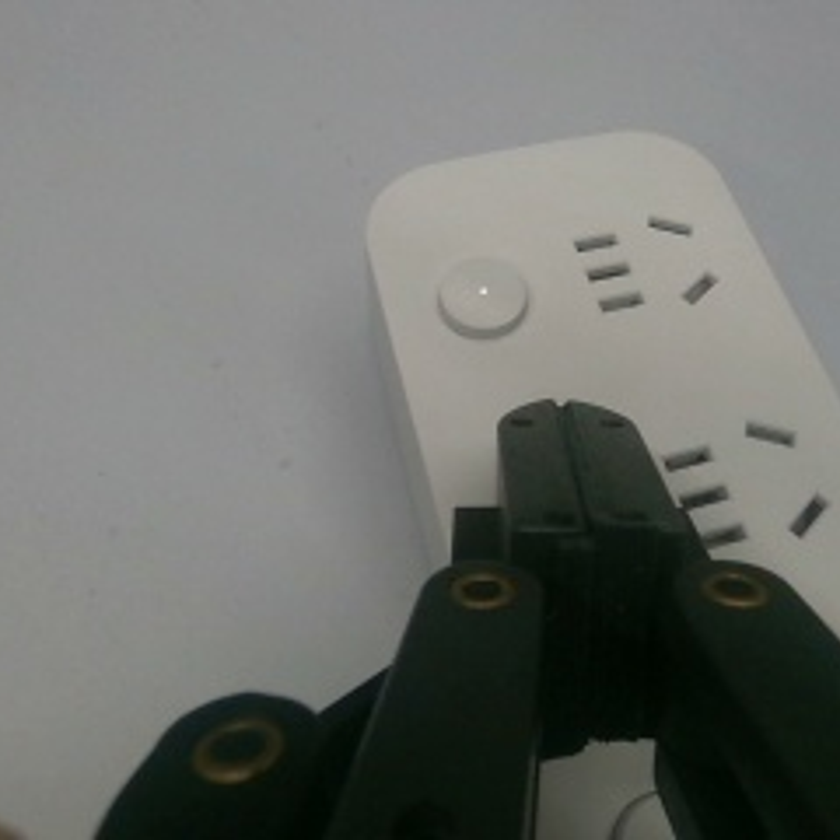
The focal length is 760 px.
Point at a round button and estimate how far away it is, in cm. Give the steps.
Position in the image: (484, 288)
Opposite edges: (439, 299), (526, 299)
Size in pixels = 526 − 439 = 87 px
Physical size ≈ 1.5 cm
Depth = focal length × physical size / size in pixels = 760 × 1.5 / 87 = 13.1 cm
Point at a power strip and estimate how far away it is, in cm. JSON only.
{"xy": [575, 285], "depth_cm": 13.8}
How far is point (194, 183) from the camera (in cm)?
17.9
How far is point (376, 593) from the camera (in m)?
0.139
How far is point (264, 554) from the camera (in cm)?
14.1
